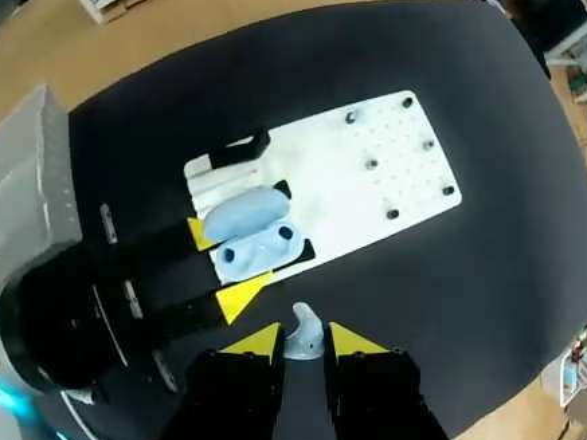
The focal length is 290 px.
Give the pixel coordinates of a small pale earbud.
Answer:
[302, 329]

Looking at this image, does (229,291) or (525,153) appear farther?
(525,153)

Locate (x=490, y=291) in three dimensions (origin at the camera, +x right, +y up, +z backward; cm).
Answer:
(25.5, -9.4, -29.7)

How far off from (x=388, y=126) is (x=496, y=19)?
0.41 meters

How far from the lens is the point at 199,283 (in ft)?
0.98

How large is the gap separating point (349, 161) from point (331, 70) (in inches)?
5.14

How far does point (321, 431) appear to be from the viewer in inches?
11.00

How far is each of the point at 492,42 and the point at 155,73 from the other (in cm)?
56.1

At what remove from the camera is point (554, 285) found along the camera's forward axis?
296mm

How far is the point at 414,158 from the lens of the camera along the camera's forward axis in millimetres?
309

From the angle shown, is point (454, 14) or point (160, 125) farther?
point (454, 14)

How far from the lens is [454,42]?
33.8 cm

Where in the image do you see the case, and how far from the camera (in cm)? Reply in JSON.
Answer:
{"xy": [247, 235], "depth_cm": 15.2}

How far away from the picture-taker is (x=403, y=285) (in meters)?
0.30

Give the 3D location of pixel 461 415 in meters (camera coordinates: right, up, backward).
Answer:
(0.231, -0.278, -0.278)

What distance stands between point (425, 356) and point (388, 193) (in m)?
0.20

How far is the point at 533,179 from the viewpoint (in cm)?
31.3

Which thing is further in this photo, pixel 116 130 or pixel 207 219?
pixel 116 130

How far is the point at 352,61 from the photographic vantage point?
1.083 feet
